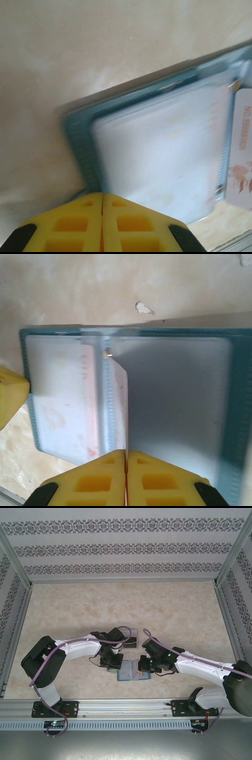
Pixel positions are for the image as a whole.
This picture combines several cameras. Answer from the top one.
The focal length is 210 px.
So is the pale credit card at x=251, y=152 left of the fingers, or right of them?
Right
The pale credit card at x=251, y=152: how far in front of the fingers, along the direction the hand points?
~25 millimetres
